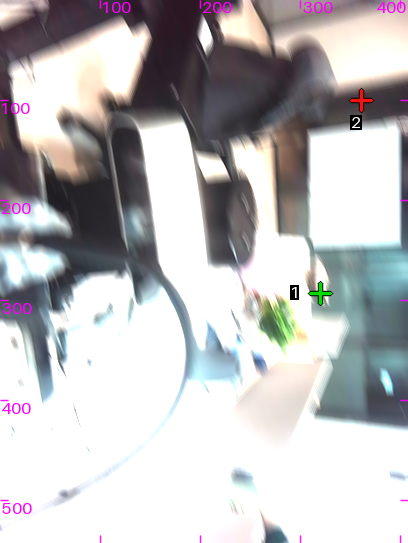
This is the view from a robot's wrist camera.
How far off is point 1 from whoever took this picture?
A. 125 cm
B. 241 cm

B.

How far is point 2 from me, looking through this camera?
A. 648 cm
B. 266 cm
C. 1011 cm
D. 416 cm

D.

